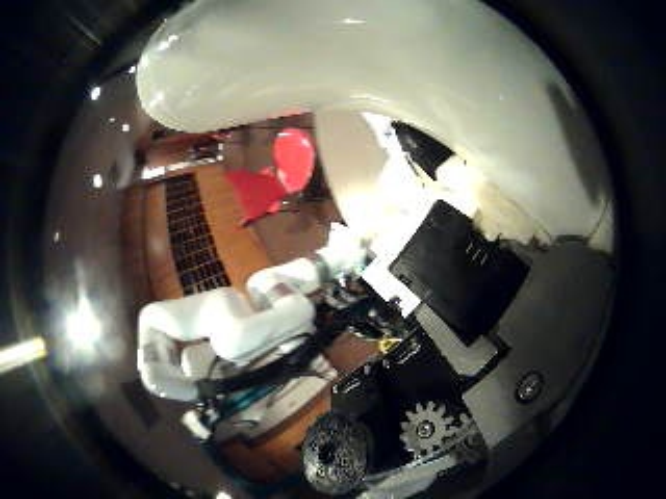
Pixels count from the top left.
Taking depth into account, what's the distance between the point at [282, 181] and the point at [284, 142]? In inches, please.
11.8 in
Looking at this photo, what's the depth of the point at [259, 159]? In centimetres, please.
218.7 cm
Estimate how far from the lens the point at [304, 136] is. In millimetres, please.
905 mm
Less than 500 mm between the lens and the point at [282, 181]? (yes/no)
no
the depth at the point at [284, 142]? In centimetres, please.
100.1 cm
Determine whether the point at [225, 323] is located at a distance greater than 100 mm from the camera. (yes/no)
yes
